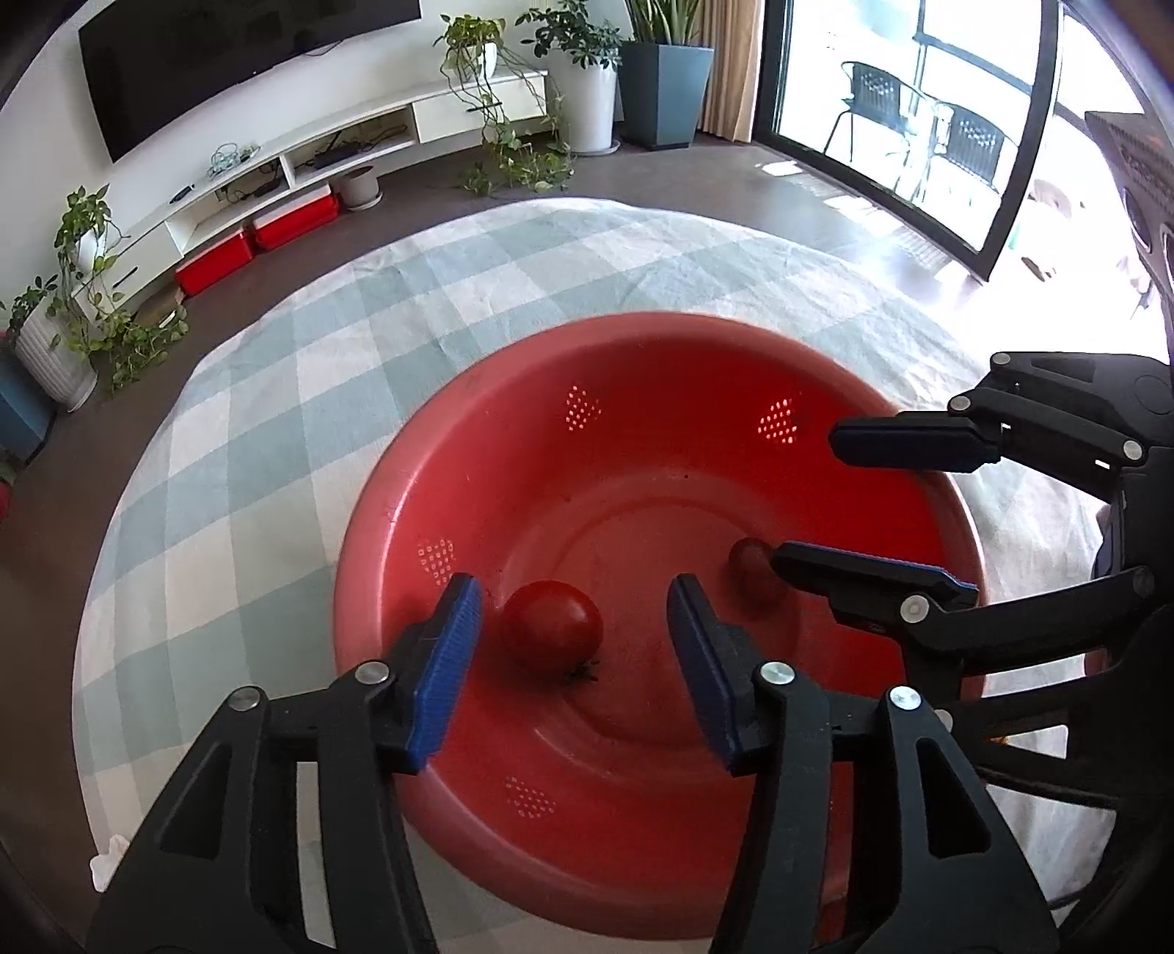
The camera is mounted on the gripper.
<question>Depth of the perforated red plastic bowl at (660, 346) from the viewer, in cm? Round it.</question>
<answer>16 cm</answer>
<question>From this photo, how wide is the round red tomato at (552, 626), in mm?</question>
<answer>33 mm</answer>
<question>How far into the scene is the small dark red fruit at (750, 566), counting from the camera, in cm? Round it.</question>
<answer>15 cm</answer>
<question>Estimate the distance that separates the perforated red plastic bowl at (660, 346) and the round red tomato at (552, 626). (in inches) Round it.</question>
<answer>4 in</answer>
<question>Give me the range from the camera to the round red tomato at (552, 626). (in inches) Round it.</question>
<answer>5 in</answer>
